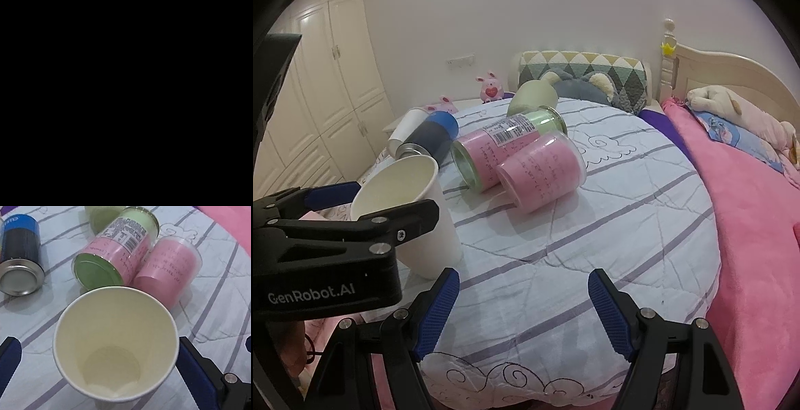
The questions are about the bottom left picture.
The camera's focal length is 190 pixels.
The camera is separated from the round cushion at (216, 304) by 9 in.
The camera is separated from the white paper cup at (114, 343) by 6 in.
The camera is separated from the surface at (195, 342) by 8 in.
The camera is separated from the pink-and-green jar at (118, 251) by 7 in.
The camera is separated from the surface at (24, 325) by 8 in.
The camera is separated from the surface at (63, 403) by 6 in.
